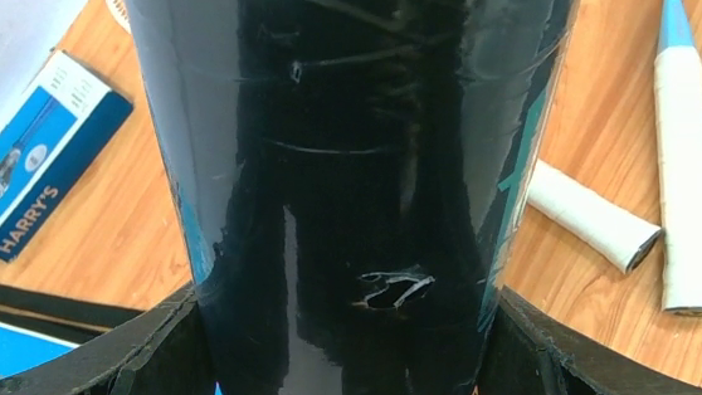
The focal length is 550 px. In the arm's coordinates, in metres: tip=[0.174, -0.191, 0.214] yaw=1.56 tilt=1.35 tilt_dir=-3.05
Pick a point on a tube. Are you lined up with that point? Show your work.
Tube: at (350, 34)
Spot straight below the gripper: (349, 283)
Offset right in the image: about 0.038 m
Offset up in the image: about -0.003 m
Image right, in the arm's axes = (cos(yaw), sin(yaw)) = (cos(1.56), sin(1.56)) = (0.011, 1.000)
Image up, in the arm's axes = (-sin(yaw), cos(yaw)) = (-1.000, 0.011)
Move = offset right * image right + offset up * image up = 0.038 * (0.011, 1.000) + (-0.003) * (-1.000, 0.011) = (0.003, 0.038) m
Target = tip + move = (0.174, -0.191) + (0.003, 0.038) = (0.177, -0.153) m
Distance to move = sqrt(0.003^2 + 0.038^2) = 0.038 m
Lined up (within 0.02 m)? 0.038 >= 0.02, so no
